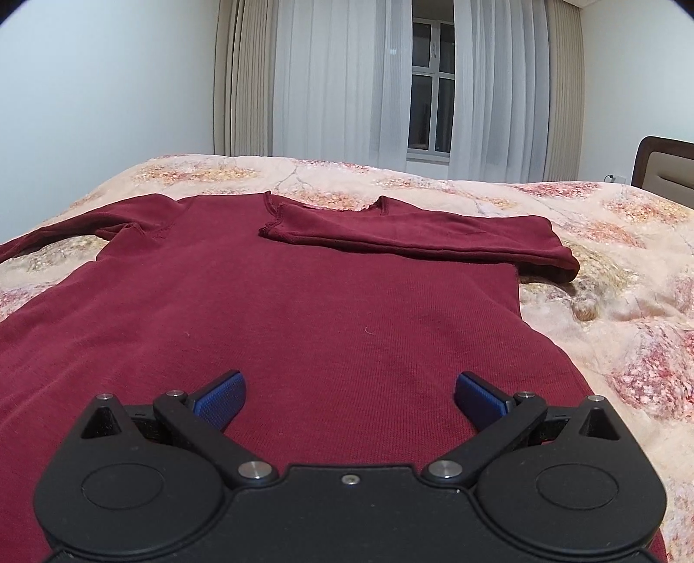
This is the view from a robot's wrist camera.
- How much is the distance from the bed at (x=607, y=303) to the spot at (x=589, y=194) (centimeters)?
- approximately 58 cm
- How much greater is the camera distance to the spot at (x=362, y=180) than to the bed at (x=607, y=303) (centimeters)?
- approximately 36 cm
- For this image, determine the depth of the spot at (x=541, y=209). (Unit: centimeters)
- approximately 56 cm
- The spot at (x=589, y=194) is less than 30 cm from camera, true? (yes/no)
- no
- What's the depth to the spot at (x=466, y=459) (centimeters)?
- approximately 6 cm
